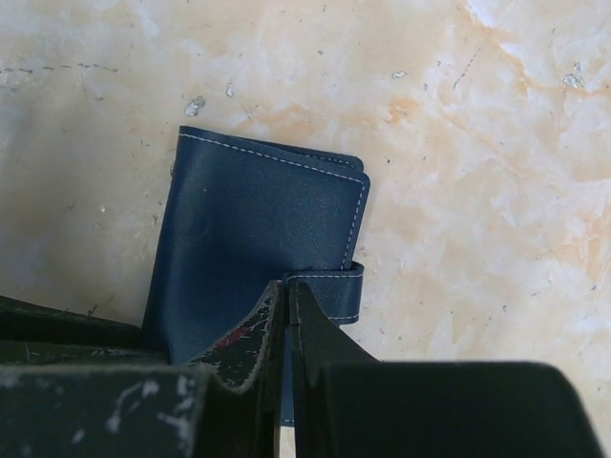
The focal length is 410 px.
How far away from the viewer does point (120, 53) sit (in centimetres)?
15.4

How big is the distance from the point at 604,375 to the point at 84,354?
0.789 ft

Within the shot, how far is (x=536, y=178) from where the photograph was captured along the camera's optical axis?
0.193m

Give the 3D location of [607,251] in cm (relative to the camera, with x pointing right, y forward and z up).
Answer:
(15.0, 20.5, -1.1)

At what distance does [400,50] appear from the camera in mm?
175

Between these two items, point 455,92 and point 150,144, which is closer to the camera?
point 150,144

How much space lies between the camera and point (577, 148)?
197mm

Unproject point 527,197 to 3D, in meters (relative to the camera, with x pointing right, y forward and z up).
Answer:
(0.104, 0.193, 0.015)

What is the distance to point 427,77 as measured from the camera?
0.586ft

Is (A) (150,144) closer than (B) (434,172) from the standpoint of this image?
Yes

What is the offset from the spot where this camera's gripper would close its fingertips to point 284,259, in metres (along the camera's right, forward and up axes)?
(-0.003, 0.007, 0.010)

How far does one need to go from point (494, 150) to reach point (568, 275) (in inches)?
2.91

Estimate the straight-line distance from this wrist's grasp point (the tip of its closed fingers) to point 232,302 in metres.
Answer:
0.023

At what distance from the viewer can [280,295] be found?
130 millimetres

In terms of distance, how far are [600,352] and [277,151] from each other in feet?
0.633

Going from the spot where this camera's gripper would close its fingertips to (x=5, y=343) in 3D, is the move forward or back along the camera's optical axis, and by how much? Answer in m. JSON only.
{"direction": "back", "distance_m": 0.044}

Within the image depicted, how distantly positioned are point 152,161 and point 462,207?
134mm

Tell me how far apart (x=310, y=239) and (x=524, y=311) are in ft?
0.383

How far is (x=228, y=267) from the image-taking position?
0.504 ft

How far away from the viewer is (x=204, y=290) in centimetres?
15.3

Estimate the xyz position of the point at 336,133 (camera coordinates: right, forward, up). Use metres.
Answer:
(0.013, 0.173, 0.040)

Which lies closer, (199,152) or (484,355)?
(199,152)

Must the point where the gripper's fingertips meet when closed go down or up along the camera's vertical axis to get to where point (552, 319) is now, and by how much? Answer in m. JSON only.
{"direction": "down", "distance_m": 0.023}

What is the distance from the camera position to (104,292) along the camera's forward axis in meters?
0.159

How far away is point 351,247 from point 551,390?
0.130 m
